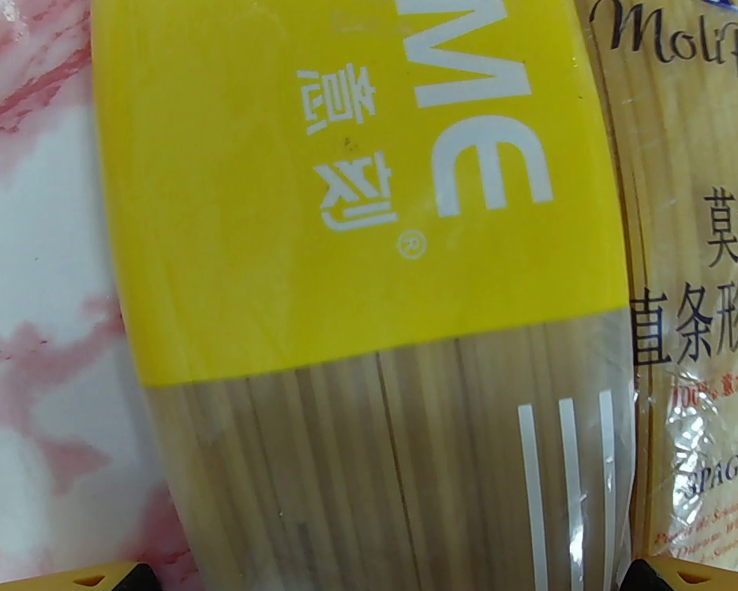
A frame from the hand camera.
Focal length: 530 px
Find the depth of pixel column 58, row 147. Roughly is fine. Answer in a sentence.
Answer: It's 0.08 meters away.
what is distance of pixel column 323, row 228 to the camera
Roughly is fine. Answer in a sentence.
Answer: That's 0.07 meters.
Give an estimate of the distance between pixel column 323, row 228 and pixel column 384, row 555. Roughly is fine. Tell me briefly.
Answer: Roughly 0.05 meters in a straight line.
What's the camera depth reading for pixel column 199, row 374? Roughly is fine. Tell me briefly.
Answer: Somewhere near 0.07 meters.
From the camera, how far is pixel column 384, row 555? Roughly is fine. Tell me briefly.
Answer: About 0.07 meters.
